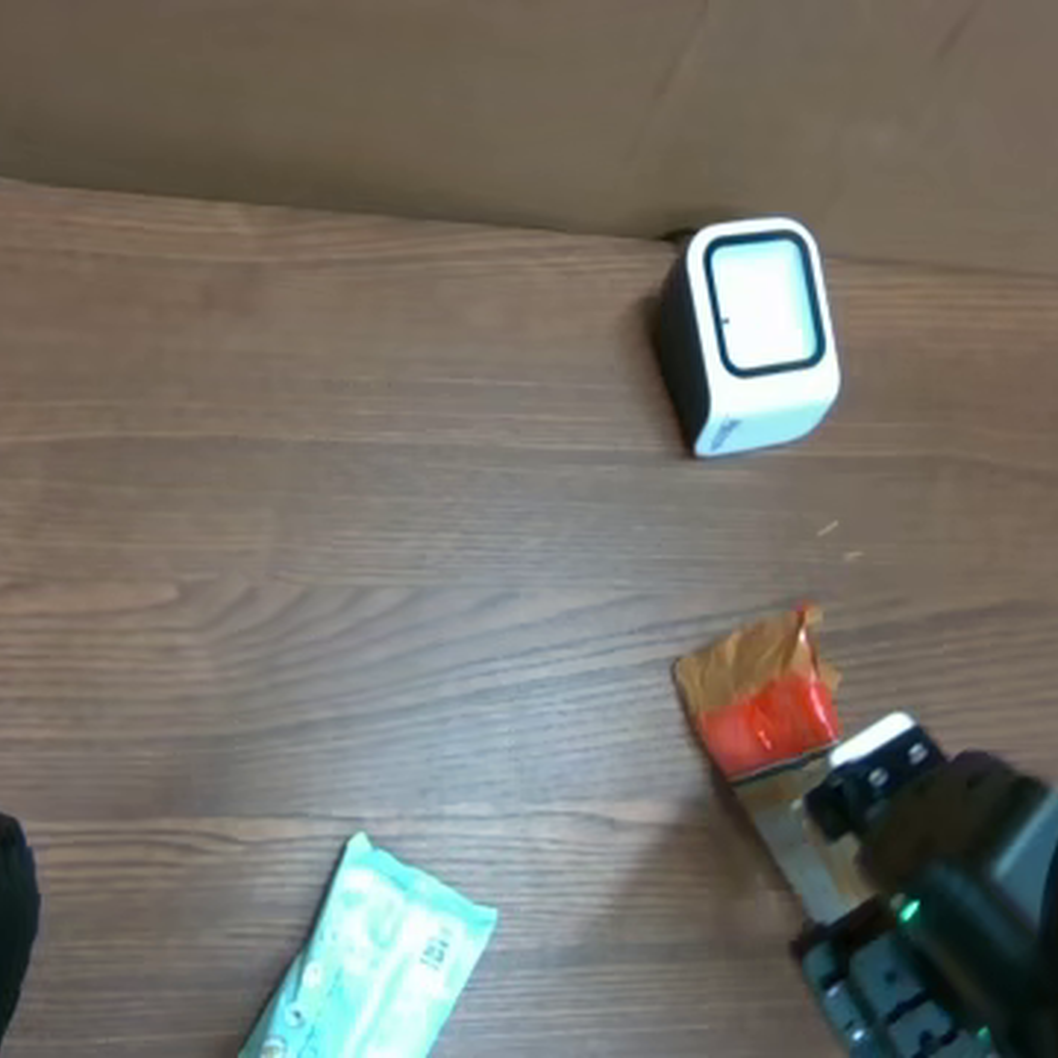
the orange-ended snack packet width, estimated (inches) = 3
